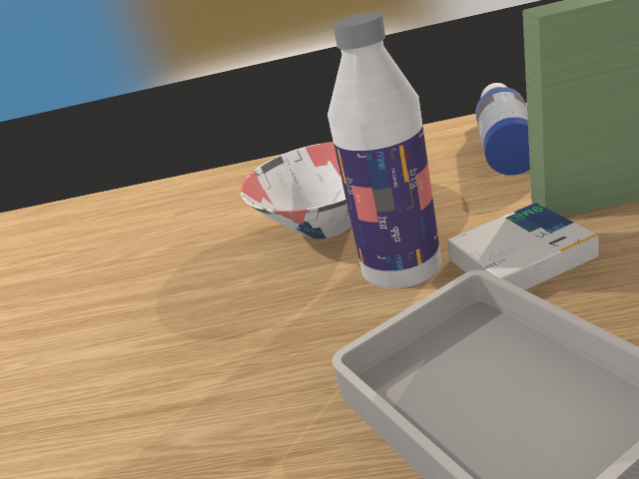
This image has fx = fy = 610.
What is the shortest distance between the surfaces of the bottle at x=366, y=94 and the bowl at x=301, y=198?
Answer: 0.6 cm.
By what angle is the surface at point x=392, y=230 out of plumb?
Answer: 0 degrees.
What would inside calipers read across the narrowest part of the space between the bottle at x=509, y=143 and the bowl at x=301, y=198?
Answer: 8.7 cm.
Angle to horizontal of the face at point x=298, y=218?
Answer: 54 degrees.
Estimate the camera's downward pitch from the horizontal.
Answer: 30 degrees.
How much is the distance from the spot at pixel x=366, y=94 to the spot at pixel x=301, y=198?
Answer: 19.6 cm.
